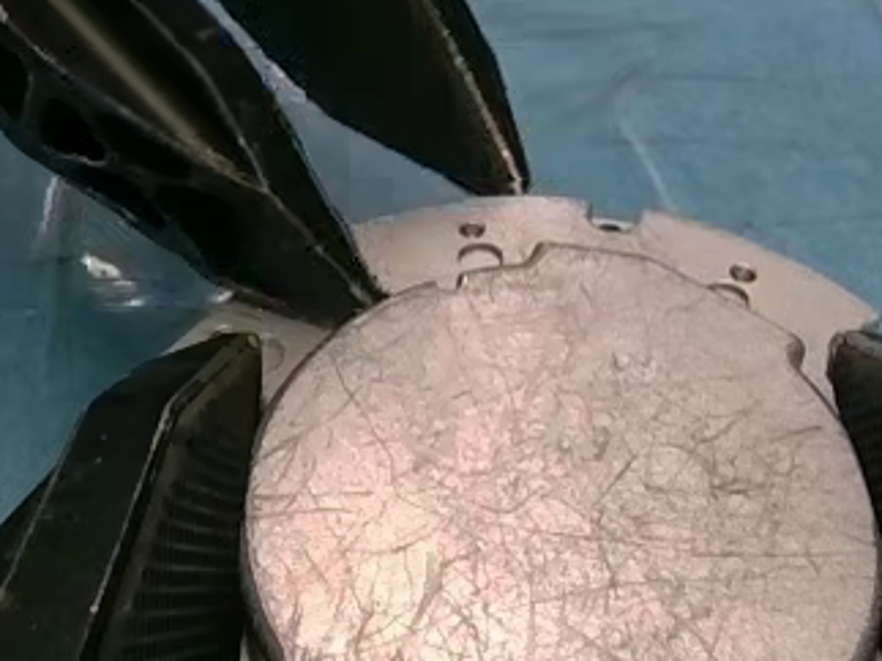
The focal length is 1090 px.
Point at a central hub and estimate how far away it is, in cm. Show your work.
Location: (566, 553)
Edges: (250, 578), (874, 537)
Span in the image = √((874 - 250)² + (578 - 537)²) = 625 px
Real span ≈ 4.7 cm
Distance = focal length · real span / span in the image = 1090 · 4.7 / 625 = 8.2 cm
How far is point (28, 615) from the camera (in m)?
0.063
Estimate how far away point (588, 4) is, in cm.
24.5
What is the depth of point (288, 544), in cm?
8.0
